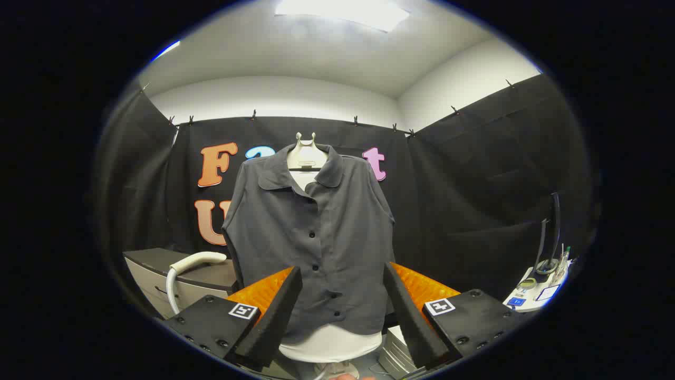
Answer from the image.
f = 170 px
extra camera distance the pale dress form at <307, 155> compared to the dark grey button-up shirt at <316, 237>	0.084 m
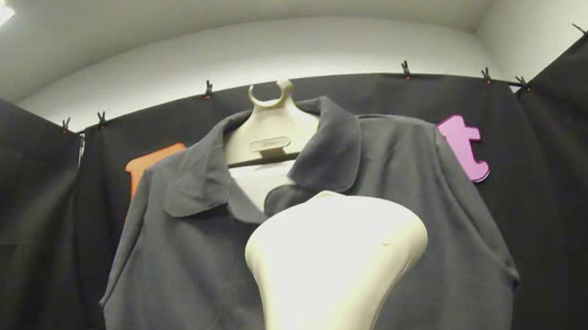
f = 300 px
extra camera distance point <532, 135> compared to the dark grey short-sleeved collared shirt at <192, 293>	0.654 m
